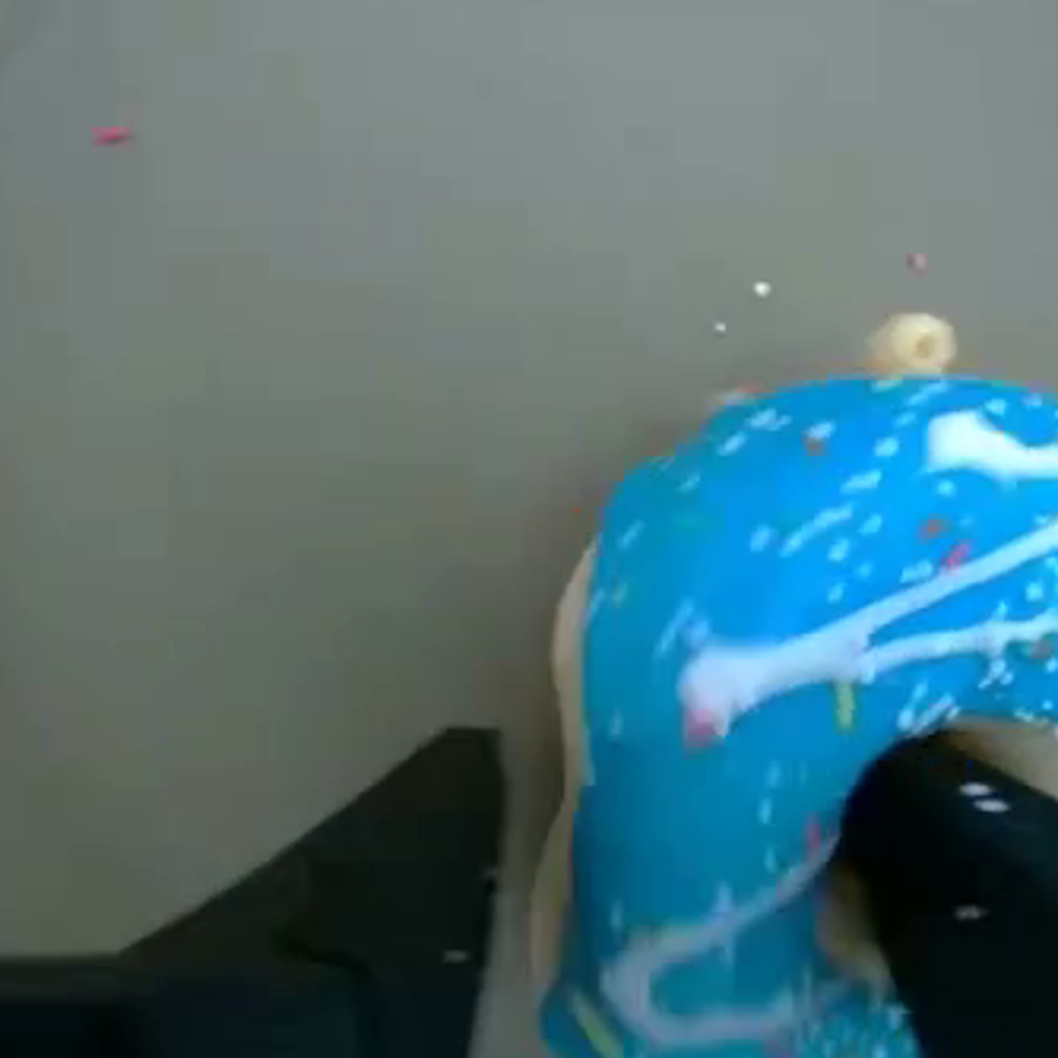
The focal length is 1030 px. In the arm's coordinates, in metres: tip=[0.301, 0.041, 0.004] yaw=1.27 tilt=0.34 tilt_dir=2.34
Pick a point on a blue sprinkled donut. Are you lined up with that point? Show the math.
Blue sprinkled donut: at (907, 555)
Going straight down, the gripper lands at: (679, 750)
Offset right in the image ≈ 0.011 m
Offset up in the image ≈ 0.022 m
Image right, in the arm's axes = (cos(yaw), sin(yaw)) = (cos(1.27), sin(1.27)) = (0.296, 0.955)
Image up, in the arm's axes = (-sin(yaw), cos(yaw)) = (-0.955, 0.296)
Move = offset right × image right + offset up × image up = 0.011 × (0.296, 0.955) + 0.022 × (-0.955, 0.296) = (-0.018, 0.017) m
New position = tip + move = (0.301, 0.041) + (-0.018, 0.017) = (0.283, 0.058) m
Length of the move = √((-0.018)² + 0.017²) = 0.025 m
Lined up (within 0.02 m)? 0.025 ≥ 0.02, so no
